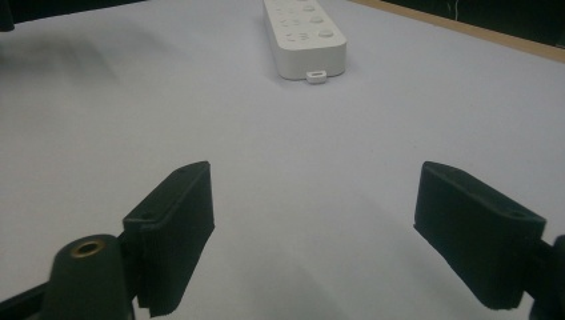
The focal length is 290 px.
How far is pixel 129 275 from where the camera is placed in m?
0.066

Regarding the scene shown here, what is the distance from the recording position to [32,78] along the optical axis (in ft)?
1.001

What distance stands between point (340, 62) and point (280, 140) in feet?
0.379

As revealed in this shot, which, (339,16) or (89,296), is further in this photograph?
(339,16)

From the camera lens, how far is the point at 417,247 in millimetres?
154

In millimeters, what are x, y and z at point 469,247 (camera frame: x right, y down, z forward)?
(48, 22, 73)

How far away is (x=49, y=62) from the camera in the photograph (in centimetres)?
33.3

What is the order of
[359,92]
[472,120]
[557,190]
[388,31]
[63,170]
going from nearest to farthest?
[557,190] < [63,170] < [472,120] < [359,92] < [388,31]

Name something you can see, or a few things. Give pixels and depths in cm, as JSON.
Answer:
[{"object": "power strip", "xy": [303, 36], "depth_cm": 28.6}]

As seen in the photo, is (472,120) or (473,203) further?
(472,120)

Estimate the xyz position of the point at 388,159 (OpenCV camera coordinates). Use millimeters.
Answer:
(75, 0, 203)

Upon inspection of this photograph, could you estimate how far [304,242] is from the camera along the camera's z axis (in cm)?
15.8

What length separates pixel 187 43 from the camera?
36.4 cm

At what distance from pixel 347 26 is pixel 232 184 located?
0.308 m

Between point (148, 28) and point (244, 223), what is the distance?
366 millimetres

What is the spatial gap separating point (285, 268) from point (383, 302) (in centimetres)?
4.8

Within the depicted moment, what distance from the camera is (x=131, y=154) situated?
0.698ft

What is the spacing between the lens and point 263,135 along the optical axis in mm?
225
